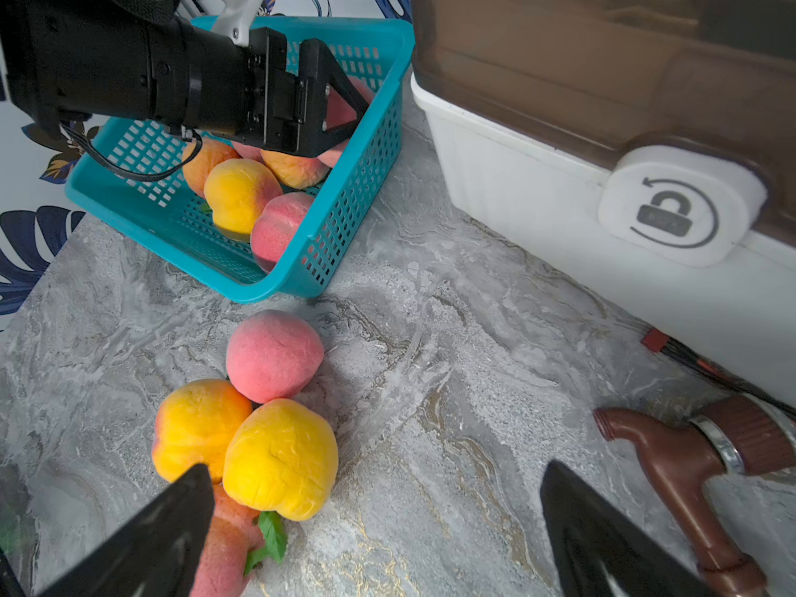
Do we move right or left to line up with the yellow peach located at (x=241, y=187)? Left
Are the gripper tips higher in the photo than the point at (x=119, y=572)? Yes
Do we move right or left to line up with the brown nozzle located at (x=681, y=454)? Right
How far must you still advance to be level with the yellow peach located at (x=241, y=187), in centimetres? 27.8 centimetres
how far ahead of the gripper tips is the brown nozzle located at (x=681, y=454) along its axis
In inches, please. 2.9 inches
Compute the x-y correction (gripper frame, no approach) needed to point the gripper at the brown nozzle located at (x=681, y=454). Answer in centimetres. Right: 17.6 centimetres / down: 7.9 centimetres
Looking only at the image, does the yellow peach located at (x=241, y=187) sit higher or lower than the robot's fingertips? Higher
